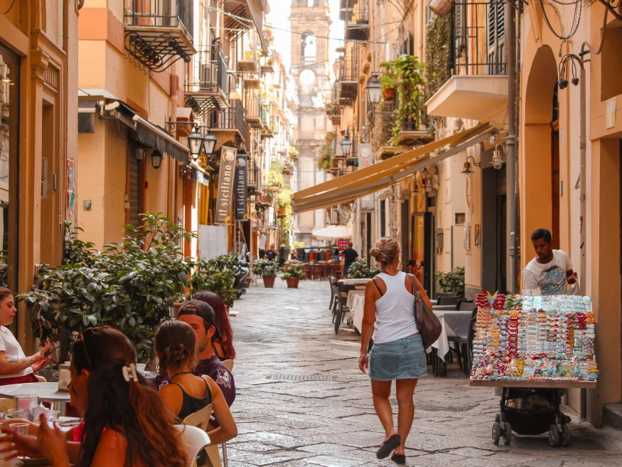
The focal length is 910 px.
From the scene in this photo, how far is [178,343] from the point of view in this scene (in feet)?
13.8

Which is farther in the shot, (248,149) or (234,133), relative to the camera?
(248,149)

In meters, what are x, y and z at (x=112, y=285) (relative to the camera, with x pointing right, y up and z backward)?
(-1.71, -0.45, -7.86)

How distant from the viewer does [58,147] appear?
8982mm

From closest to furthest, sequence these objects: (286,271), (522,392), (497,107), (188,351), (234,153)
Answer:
1. (188,351)
2. (522,392)
3. (497,107)
4. (234,153)
5. (286,271)

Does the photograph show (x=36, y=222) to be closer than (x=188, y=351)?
No

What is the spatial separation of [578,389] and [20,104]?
5.51 meters

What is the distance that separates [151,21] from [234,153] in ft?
31.4

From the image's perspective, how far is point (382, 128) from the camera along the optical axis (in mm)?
21092

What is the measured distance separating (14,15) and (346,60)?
3342cm

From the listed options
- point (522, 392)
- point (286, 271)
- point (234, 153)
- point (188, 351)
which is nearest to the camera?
point (188, 351)

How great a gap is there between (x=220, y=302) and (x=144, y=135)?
25.3 feet

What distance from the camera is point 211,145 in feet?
59.2

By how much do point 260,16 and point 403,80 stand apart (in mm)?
9741

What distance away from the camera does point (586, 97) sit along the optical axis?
8.13 meters

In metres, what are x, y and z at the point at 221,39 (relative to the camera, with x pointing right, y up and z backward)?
(-2.63, 5.68, -26.66)

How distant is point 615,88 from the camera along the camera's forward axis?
770 cm

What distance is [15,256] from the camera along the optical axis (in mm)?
7975

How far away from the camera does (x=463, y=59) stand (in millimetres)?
15394

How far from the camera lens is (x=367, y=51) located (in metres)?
35.7

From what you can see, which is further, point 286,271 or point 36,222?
point 286,271

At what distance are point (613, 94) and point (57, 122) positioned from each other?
523cm

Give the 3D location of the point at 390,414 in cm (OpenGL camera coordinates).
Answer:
(59, -135, -678)
